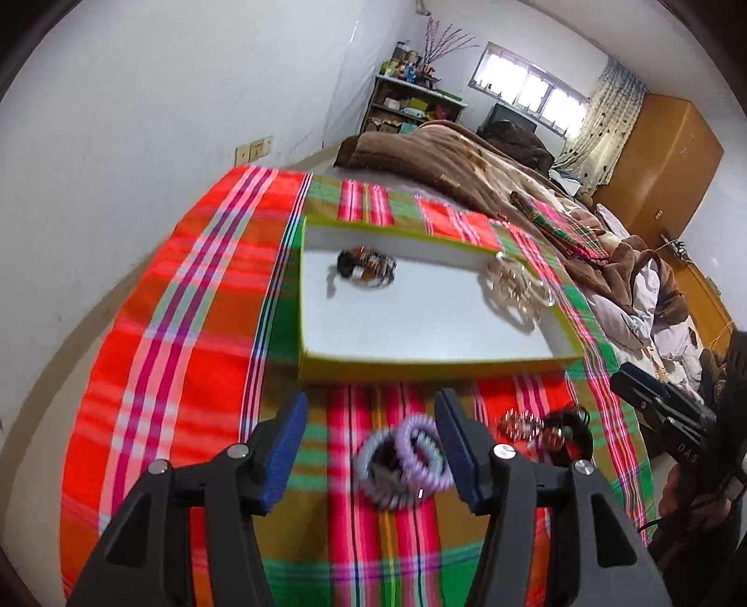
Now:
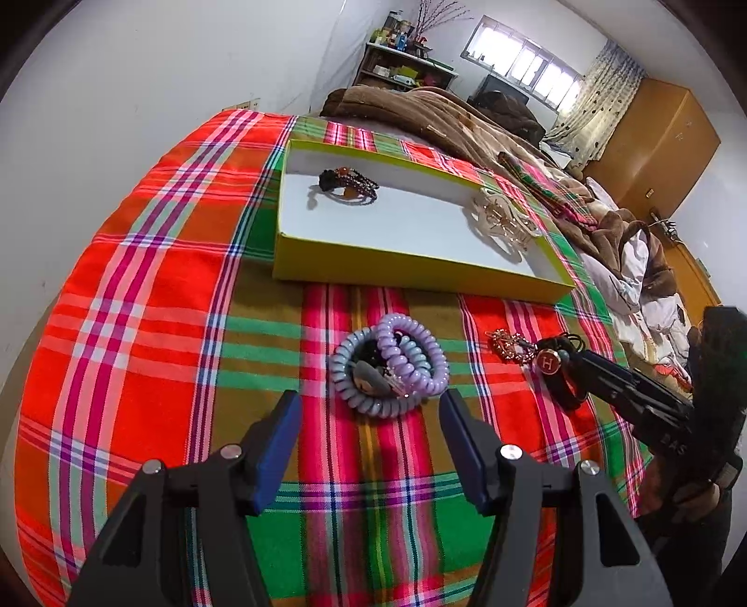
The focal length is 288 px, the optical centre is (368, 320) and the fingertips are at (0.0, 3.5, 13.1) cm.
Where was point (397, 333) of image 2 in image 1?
[413, 434]
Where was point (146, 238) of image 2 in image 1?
[170, 332]
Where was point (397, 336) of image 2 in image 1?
[413, 439]
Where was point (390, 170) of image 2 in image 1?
[406, 244]
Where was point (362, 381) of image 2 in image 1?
[382, 481]
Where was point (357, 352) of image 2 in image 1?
[377, 455]
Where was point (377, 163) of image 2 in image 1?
[394, 237]
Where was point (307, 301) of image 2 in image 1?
[331, 403]
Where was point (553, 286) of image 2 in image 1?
[564, 359]
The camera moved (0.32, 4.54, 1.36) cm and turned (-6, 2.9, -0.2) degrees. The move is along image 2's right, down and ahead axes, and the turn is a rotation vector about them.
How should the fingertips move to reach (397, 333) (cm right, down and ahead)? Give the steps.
Same point in image 1: (413, 434)
Lens distortion: too large to triangulate
Depth ≈ 16.3 cm
Right of the camera = (x - centre x) · depth / focal length = (397 - 368) · 16.3 / 288 = 1.6 cm
Down from the camera = (y - centre y) · depth / focal length = (333 - 320) · 16.3 / 288 = 0.7 cm
Offset = (right, down, depth) - fingertips = (1.6, 0.7, 16.3) - (0.0, 3.5, 13.1) = (1.6, -2.8, 3.2) cm
Would closing now pinch that exact spot? no
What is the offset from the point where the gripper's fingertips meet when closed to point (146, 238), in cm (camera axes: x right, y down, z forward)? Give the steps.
Same point in image 1: (170, 332)
Lens distortion: too large to triangulate
Depth ≈ 14.8 cm
Right of the camera ≈ -15.3 cm
Down from the camera ≈ -5.6 cm
Offset = (right, down, depth) - fingertips = (-15.3, -5.6, 14.8) - (0.0, 3.5, 13.1) = (-15.3, -9.1, 1.7) cm
Would closing now pinch that exact spot? no
